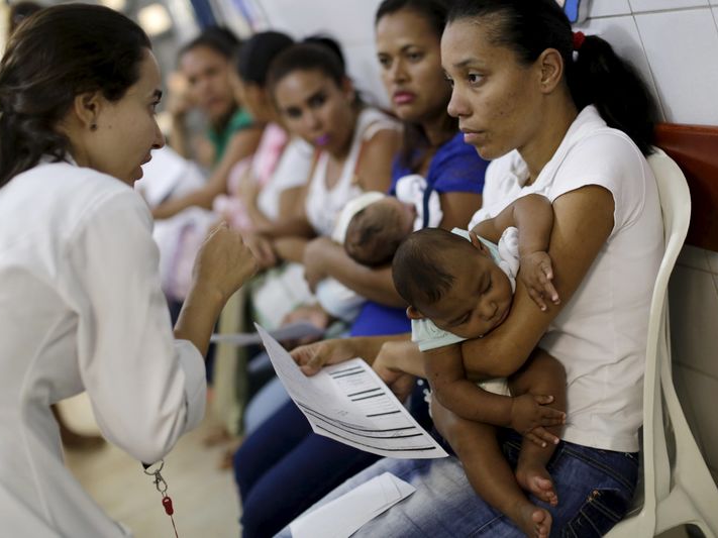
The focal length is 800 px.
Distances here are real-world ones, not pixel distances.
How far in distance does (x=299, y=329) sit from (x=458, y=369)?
0.73 m

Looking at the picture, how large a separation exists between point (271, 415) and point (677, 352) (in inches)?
46.6

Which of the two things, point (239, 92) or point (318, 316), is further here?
point (239, 92)

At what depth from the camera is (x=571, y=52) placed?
1599 millimetres

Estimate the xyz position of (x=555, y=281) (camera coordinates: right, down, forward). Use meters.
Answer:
(0.35, 0.02, 1.41)

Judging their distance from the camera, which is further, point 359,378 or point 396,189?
point 396,189

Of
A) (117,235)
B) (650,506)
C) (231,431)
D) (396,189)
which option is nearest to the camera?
(117,235)

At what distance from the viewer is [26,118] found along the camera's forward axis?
137 centimetres

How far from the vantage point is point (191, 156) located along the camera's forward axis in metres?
5.00

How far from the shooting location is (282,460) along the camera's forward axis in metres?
2.11

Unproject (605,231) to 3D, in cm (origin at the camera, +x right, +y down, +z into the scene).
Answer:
(44, -7, 141)

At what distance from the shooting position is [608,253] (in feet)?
4.83

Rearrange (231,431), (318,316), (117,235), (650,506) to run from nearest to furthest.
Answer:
1. (117,235)
2. (650,506)
3. (318,316)
4. (231,431)

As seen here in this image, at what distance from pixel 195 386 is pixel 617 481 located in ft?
2.60

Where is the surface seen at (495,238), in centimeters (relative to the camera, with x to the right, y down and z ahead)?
(27, -6, 156)

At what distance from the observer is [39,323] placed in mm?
1223

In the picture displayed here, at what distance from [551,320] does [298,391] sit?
492 millimetres

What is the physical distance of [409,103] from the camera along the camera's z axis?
7.38ft

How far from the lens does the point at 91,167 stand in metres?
1.46

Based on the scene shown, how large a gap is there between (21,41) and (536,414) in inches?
44.0

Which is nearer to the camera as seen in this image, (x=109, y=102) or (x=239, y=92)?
(x=109, y=102)

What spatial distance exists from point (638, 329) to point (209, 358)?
2.69m

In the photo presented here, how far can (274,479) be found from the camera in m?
2.02
